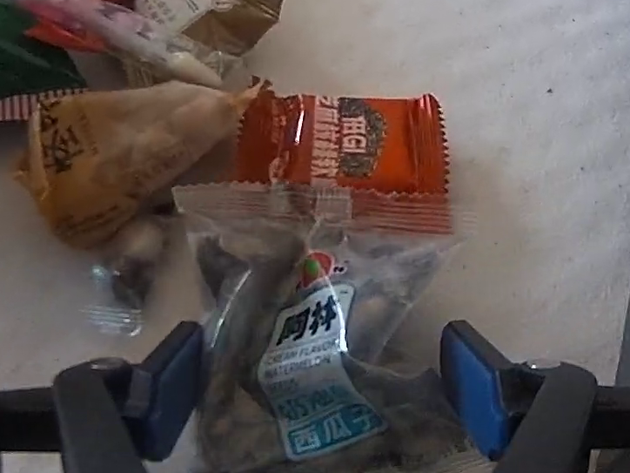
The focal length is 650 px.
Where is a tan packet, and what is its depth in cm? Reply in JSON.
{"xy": [128, 158], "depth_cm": 17.9}
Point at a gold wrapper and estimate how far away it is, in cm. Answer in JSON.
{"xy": [224, 10], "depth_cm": 22.6}
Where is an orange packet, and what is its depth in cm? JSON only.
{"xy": [345, 154], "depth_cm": 18.7}
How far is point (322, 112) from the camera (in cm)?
19.6
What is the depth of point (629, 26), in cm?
25.0
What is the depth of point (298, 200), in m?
0.148
